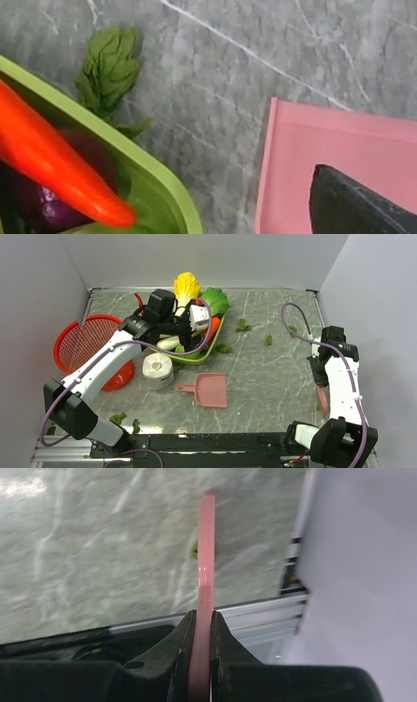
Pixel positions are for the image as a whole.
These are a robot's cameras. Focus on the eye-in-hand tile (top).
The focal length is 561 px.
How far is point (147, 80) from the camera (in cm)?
42.5
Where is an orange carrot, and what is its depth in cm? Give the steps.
Pixel: (10, 127)
Edges: (6, 163), (39, 116)
Apparent span = √((39 − 6)² + (163 − 116)²) = 57 px
True span ≈ 3.3 cm
Distance = focal length × true span ÷ apparent span = 561 × 3.3 ÷ 57 = 32.5 cm
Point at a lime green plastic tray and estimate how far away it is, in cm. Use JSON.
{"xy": [172, 195], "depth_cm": 32.5}
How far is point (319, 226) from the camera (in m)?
0.14
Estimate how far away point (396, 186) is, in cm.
38.0
